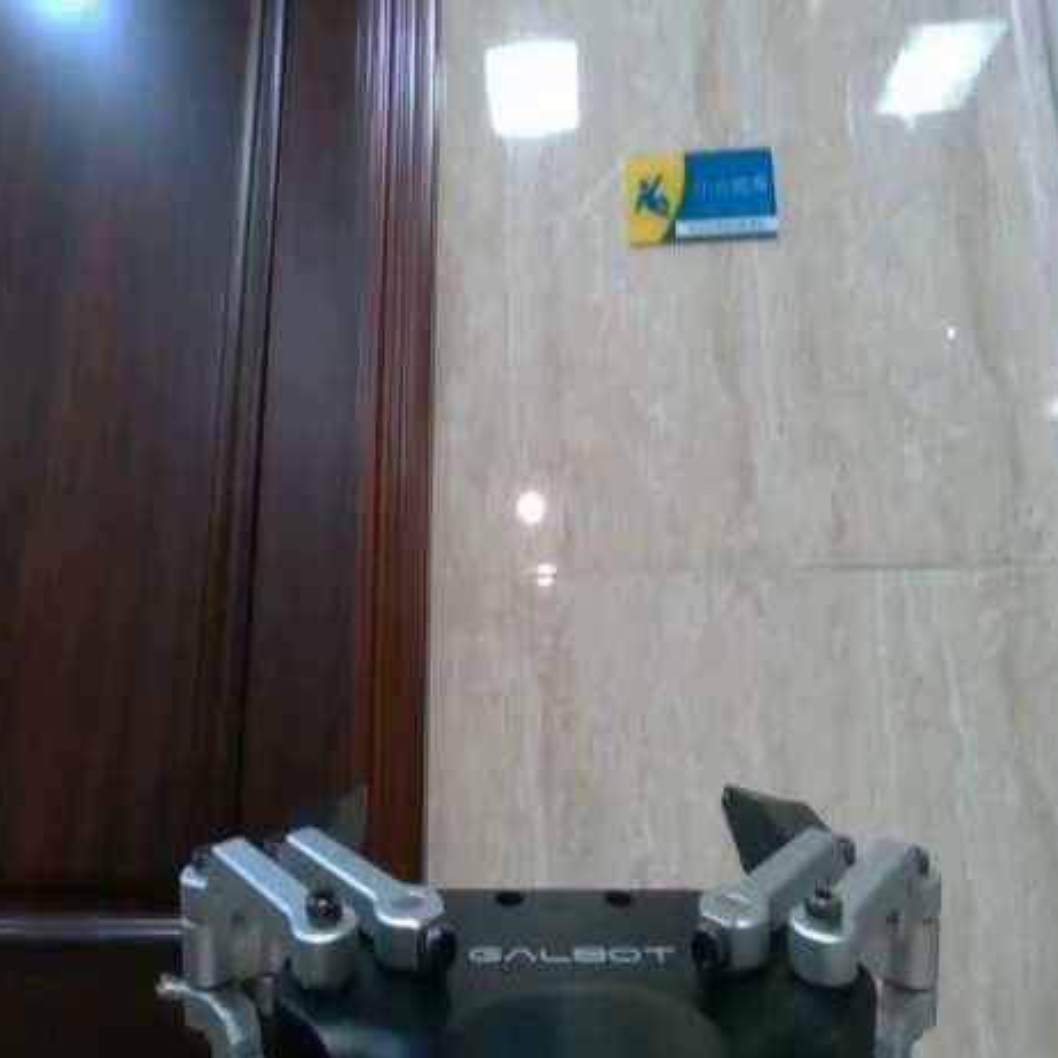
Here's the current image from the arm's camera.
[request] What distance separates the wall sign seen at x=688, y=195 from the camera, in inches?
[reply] About 22.7 inches.
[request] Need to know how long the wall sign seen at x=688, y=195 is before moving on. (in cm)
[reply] About 11.2 centimeters.
